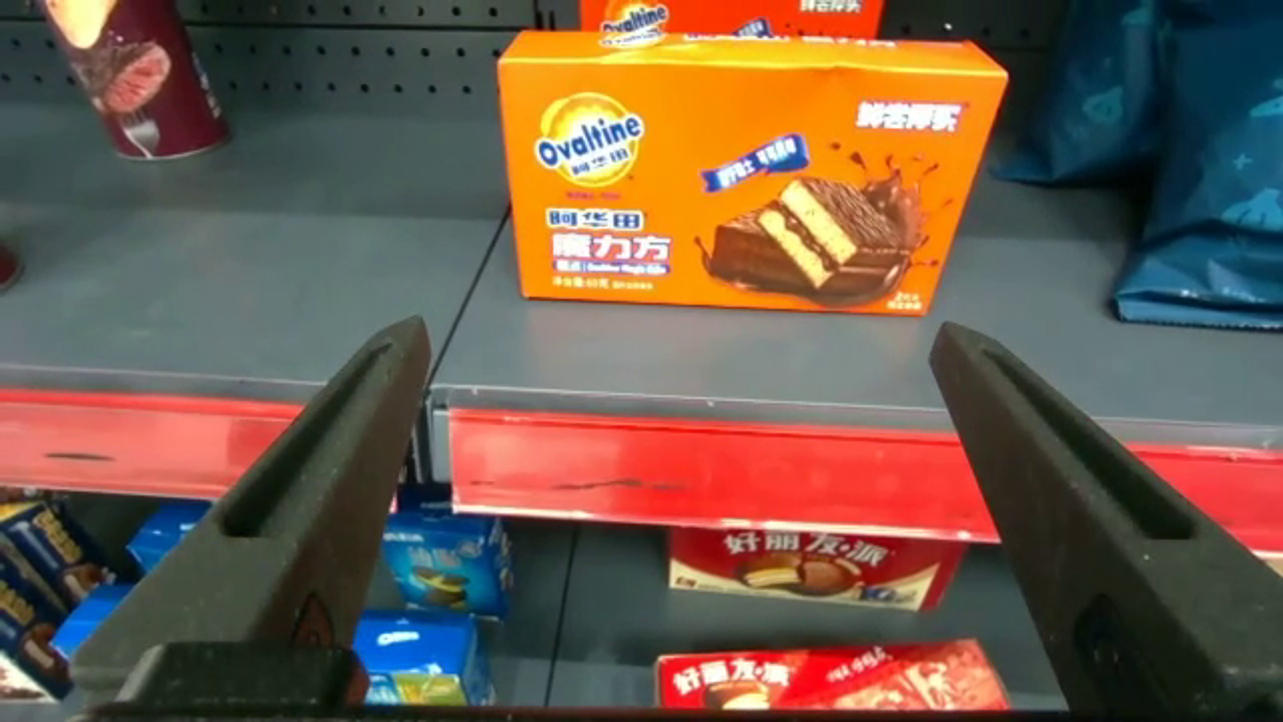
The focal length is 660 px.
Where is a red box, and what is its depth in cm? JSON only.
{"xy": [826, 568], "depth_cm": 66.6}
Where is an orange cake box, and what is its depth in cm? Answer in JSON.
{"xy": [742, 169], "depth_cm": 29.5}
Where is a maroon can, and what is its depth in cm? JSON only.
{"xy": [127, 43], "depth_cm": 42.3}
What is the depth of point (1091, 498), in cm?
8.4
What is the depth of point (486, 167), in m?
0.462
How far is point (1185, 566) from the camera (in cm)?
7.4
